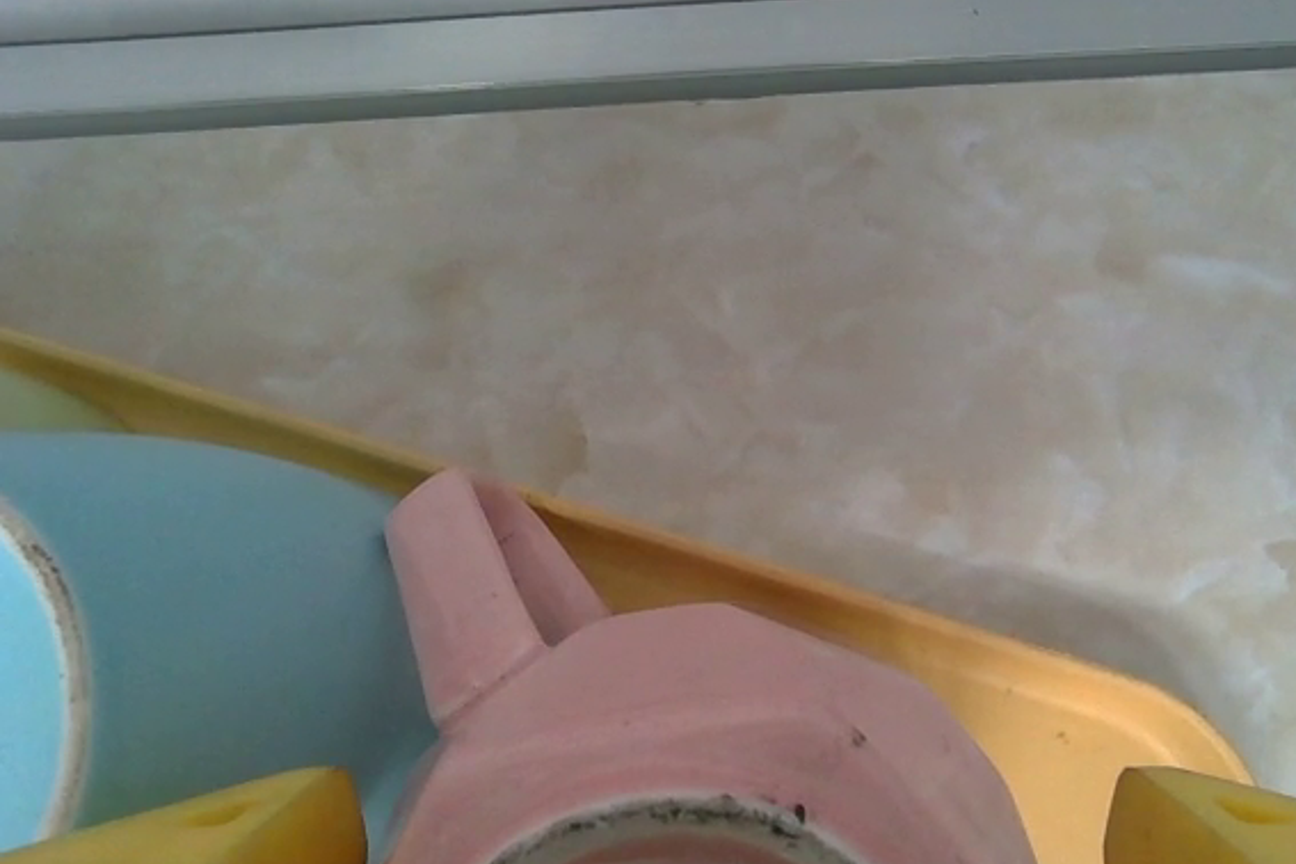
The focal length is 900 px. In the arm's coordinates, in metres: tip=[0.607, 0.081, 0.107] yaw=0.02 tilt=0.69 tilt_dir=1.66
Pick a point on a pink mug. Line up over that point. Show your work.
Pink mug: at (709, 808)
Where the gripper would land: (737, 813)
Offset right in the picture: about -0.002 m
Offset up in the picture: about 0.004 m
Picture right, in the arm's axes = (cos(yaw), sin(yaw)) = (cos(0.02), sin(0.02)) = (1.000, 0.020)
Picture up, in the arm's axes = (-sin(yaw), cos(yaw)) = (-0.020, 1.000)
Move = offset right * picture right + offset up * picture up = -0.002 * (1.000, 0.020) + 0.004 * (-0.020, 1.000) = (-0.002, 0.004) m
Goal = tip + move = (0.607, 0.081) + (-0.002, 0.004) = (0.605, 0.085) m
Length of the move = sqrt((-0.002)^2 + 0.004^2) = 0.004 m
Already lined up (within 0.02 m)? 0.004 < 0.02, so yes
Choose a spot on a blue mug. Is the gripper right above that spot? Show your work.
Blue mug: at (206, 602)
Where the gripper would land: (737, 813)
Offset right in the picture: about -0.059 m
Offset up in the picture: about 0.022 m
Picture right, in the arm's axes = (cos(yaw), sin(yaw)) = (cos(0.02), sin(0.02)) = (1.000, 0.020)
Picture up, in the arm's axes = (-sin(yaw), cos(yaw)) = (-0.020, 1.000)
Move = offset right * picture right + offset up * picture up = -0.059 * (1.000, 0.020) + 0.022 * (-0.020, 1.000) = (-0.059, 0.021) m
Goal = tip + move = (0.607, 0.081) + (-0.059, 0.021) = (0.548, 0.102) m
Length of the move = sqrt((-0.059)^2 + 0.021^2) = 0.063 m
Lined up (within 0.02 m)? 0.063 >= 0.02, so no
